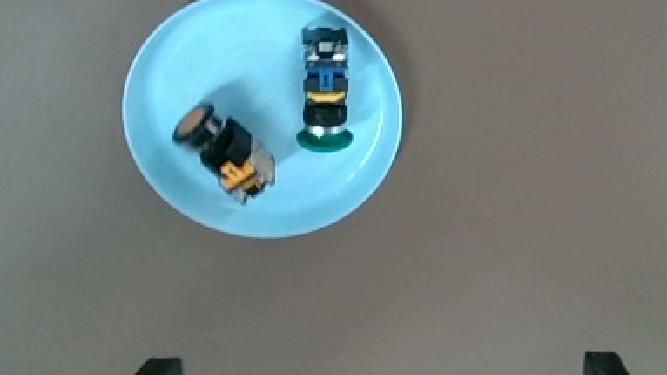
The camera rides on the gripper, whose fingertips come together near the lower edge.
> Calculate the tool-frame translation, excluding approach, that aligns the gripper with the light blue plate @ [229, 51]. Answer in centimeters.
left: 12.4cm / up: 7.7cm
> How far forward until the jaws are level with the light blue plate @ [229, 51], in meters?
0.292m
